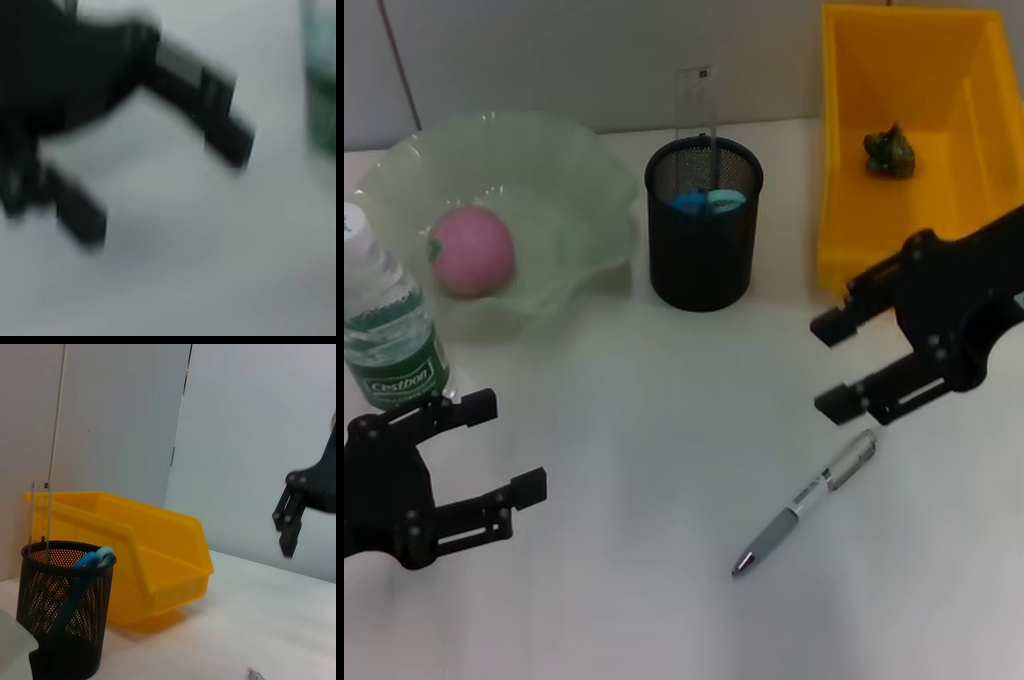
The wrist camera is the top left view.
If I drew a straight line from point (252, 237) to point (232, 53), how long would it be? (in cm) Estimated: 14.5 centimeters.
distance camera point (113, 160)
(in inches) Roughly 19.7 inches.
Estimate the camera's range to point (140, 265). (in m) Looks like 0.446 meters.
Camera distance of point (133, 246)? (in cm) About 45.6 centimeters from the camera.
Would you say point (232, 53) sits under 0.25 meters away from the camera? No
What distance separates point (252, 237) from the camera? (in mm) Approximately 450 millimeters.
